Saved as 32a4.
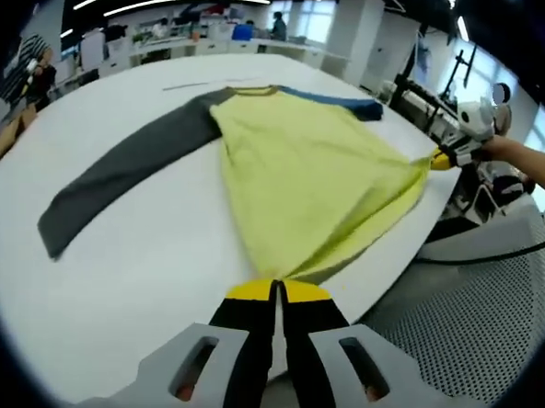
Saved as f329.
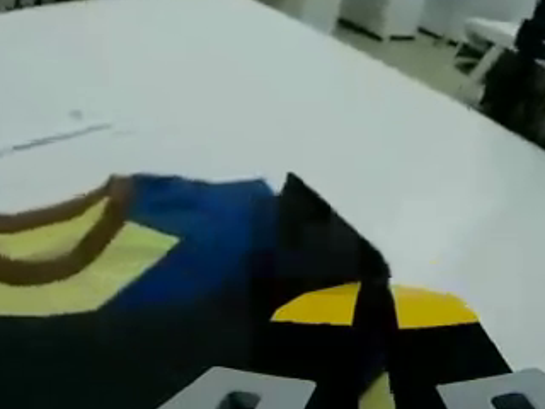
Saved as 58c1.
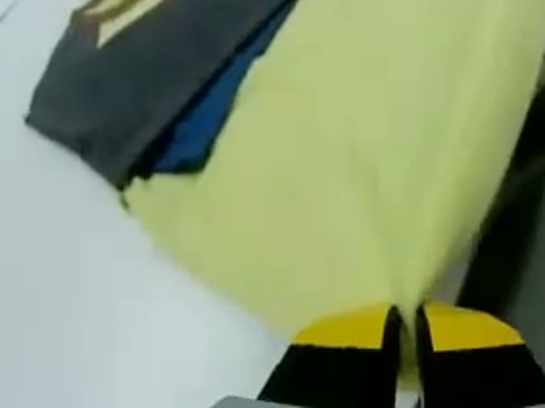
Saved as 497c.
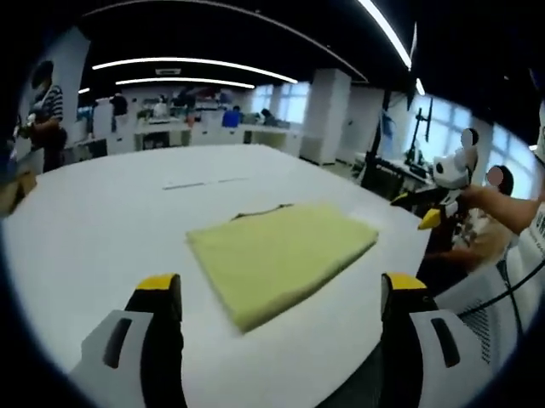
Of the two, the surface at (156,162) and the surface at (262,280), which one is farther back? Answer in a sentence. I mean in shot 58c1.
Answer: I think the surface at (156,162).
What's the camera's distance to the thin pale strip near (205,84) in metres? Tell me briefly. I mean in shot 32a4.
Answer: About 0.431 metres from the camera.
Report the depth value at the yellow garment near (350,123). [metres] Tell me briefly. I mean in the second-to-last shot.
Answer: 0.239 metres, roughly.
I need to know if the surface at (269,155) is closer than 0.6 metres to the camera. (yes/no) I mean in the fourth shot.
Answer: No.
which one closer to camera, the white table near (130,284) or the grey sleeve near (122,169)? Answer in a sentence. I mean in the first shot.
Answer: The closer one is the white table.
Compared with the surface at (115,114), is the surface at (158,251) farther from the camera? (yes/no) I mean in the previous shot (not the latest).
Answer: No.
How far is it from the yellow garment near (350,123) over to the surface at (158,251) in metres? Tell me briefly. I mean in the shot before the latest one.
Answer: Just about 0.146 metres.
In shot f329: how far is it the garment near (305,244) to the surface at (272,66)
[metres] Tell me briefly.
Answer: Around 0.392 metres, point to point.
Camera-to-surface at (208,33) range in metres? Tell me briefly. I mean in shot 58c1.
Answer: About 0.308 metres.
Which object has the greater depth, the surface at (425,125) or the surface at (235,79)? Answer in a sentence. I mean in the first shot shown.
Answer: The farther one is the surface at (425,125).
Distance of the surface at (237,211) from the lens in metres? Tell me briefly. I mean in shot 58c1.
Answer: Depth: 0.247 metres.
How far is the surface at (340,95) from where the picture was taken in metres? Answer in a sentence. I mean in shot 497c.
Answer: I'd estimate 3.760 metres.
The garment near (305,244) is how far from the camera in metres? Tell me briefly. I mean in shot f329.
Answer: Maybe 0.140 metres.
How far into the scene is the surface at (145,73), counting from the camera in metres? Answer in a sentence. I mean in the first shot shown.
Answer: The depth is 0.527 metres.
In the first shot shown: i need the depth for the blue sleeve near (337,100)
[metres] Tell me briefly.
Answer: Roughly 0.438 metres.
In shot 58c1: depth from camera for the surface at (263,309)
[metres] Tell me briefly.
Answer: Approximately 0.226 metres.
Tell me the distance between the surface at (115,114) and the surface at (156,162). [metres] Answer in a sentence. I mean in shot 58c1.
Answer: It comes to 0.059 metres.
